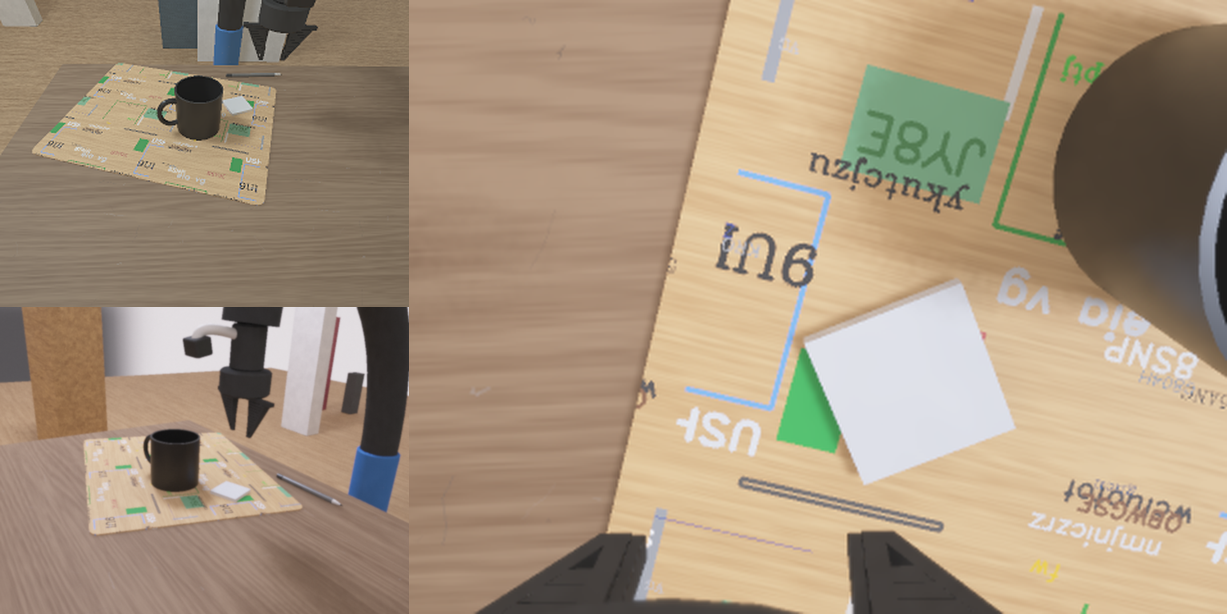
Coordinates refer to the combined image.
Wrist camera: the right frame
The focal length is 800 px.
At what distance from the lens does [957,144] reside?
233 mm

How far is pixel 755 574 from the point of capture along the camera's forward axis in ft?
0.894

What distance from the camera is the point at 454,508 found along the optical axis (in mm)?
264

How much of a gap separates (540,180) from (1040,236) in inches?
5.95

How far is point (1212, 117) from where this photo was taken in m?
0.158

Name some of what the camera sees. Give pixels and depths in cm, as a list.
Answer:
- tile (909, 381): 24.8 cm

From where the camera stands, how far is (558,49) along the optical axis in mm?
223

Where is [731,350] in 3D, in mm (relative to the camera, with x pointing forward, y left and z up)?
(249, 27, -13)

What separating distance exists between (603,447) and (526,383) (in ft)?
0.104

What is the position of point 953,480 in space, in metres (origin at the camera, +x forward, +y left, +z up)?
(0.265, -0.043, -0.055)

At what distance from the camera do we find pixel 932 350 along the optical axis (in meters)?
0.245

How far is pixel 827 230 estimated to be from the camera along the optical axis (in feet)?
0.784

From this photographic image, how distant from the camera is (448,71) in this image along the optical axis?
8.81 inches
